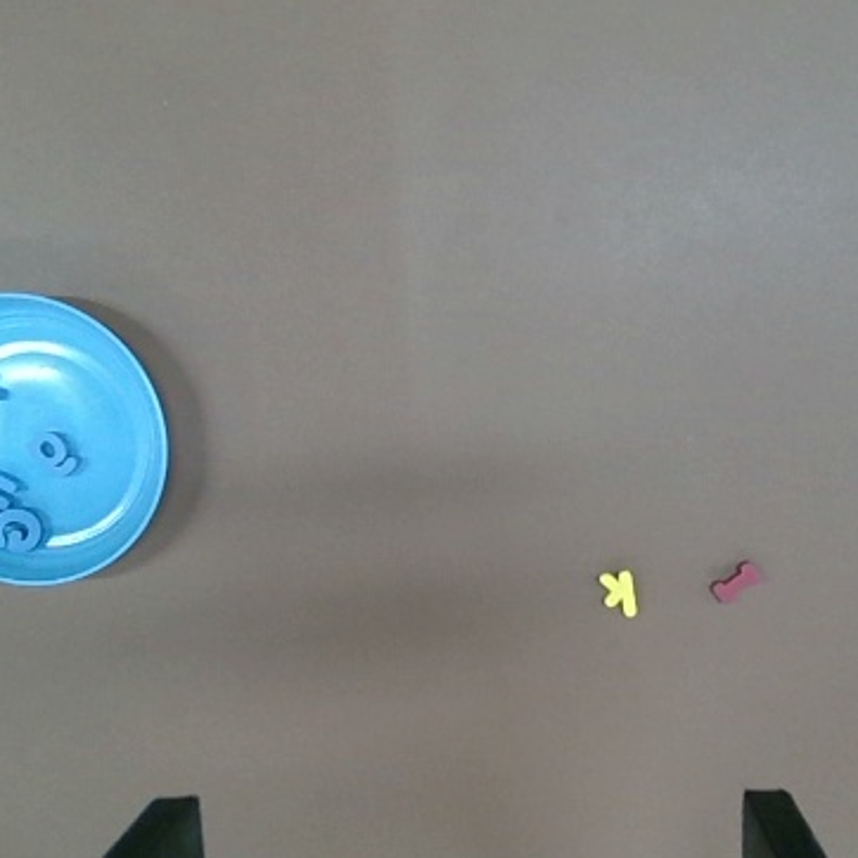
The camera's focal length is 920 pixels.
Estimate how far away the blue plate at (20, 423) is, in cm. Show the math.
Actual size ~ 19.8 cm
Opposite edges: (21, 295), (21, 584)
Apparent size = 584 - 295 = 289 px
Depth = focal length * actual size / apparent size = 920 * 19.8 / 289 = 63.0 cm
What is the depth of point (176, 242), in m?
0.613
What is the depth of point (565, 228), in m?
0.607
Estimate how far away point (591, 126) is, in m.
0.595
